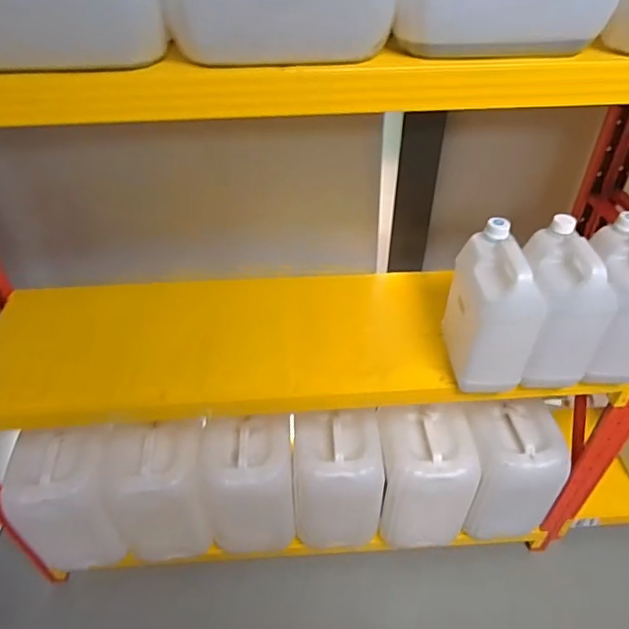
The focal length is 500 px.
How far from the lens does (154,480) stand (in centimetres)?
118.8

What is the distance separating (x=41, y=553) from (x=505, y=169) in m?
1.559

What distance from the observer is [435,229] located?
132.0 cm

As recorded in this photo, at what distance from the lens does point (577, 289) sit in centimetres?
86.1

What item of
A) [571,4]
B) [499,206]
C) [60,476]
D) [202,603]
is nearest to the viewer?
[571,4]

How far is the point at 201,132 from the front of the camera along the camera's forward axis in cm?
130.6

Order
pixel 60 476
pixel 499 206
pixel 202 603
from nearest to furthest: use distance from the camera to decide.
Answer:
pixel 60 476
pixel 499 206
pixel 202 603

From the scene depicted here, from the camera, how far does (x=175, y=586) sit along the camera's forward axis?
5.602 ft

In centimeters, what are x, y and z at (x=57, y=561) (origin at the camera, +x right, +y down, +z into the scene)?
(-68.0, 65.4, 133.0)

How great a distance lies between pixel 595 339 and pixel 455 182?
537mm

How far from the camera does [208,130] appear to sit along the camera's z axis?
4.294 feet

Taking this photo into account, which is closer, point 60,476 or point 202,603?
point 60,476

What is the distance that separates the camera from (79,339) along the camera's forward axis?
103.6 centimetres

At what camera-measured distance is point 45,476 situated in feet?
3.847

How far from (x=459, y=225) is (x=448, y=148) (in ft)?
0.706

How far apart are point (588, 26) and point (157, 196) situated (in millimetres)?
1091

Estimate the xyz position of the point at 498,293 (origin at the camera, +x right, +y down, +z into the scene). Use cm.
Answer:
(31.2, -3.5, 85.1)

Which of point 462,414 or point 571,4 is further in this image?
point 462,414

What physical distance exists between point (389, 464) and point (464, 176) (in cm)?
74.5

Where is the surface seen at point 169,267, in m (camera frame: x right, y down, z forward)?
(-0.435, -0.140, 1.504)

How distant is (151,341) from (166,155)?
0.514m

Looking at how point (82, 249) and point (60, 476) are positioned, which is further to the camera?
point (82, 249)

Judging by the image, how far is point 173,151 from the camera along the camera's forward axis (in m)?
1.321
